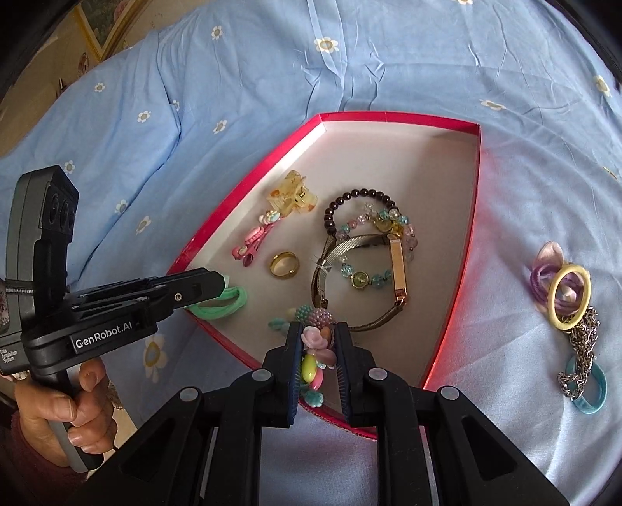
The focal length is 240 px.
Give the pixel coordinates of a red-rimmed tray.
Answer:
(472, 202)

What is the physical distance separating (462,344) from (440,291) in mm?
35

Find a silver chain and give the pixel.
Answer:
[581, 346]

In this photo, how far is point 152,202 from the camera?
0.419 metres

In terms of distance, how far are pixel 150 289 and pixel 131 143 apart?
727mm

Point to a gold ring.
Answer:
[285,264]

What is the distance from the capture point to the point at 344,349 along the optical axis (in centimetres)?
9.7

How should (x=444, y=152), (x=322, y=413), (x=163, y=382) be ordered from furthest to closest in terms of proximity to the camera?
(x=444, y=152)
(x=163, y=382)
(x=322, y=413)

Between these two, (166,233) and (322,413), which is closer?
(322,413)

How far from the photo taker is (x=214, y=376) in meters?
0.145

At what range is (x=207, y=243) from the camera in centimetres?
21.4

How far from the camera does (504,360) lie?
0.091 m

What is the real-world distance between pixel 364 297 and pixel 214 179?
307mm

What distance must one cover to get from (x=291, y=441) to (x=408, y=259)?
0.132 meters

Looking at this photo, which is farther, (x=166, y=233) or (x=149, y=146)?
(x=149, y=146)

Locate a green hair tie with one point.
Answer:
(224,300)

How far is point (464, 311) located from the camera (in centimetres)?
11.7

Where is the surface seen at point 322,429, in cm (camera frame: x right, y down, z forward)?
(0.4, 8.6, 10.7)

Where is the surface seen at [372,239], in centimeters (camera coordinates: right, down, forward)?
(3.9, -1.9, 16.1)

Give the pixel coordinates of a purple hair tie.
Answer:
(564, 291)

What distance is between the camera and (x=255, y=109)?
44.8 cm

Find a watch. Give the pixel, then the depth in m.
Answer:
[399,268], 0.121 m

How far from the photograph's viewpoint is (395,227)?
0.532 feet
